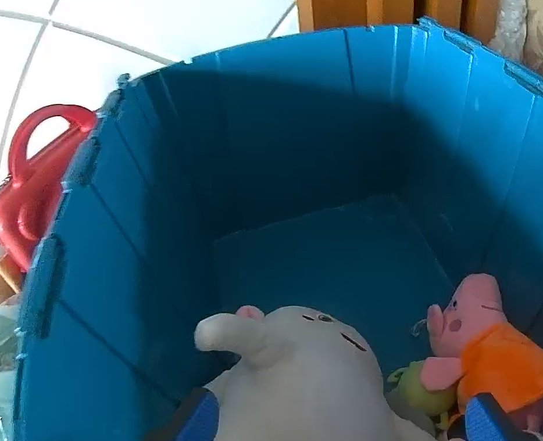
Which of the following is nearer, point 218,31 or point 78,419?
point 78,419

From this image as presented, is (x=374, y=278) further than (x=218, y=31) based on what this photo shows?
No

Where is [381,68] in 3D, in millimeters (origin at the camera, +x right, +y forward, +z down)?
(138, 448, -217)

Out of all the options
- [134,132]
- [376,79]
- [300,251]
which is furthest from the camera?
[300,251]

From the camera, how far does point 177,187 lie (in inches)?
17.36

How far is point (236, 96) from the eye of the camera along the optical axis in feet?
1.469

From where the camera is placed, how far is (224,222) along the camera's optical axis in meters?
0.564

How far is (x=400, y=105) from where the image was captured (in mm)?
483

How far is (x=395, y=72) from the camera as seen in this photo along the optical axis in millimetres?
451

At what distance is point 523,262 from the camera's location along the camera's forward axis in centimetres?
29.0

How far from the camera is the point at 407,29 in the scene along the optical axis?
412 mm

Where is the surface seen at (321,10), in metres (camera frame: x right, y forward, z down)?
(0.067, 0.567, -0.387)

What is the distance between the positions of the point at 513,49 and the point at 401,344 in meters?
0.834

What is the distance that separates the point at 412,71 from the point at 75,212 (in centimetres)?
43.7

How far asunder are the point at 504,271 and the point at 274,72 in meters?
0.364

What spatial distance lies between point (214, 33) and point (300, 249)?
0.448 meters

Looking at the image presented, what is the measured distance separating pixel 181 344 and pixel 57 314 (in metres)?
0.152

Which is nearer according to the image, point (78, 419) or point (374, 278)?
point (78, 419)

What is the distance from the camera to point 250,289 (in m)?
0.494

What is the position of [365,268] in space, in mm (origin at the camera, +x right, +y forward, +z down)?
(131, 482, 66)

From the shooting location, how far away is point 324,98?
46.7 cm

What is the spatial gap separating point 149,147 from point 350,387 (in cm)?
31.9

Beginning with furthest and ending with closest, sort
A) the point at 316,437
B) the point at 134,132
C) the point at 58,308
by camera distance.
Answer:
the point at 134,132
the point at 316,437
the point at 58,308
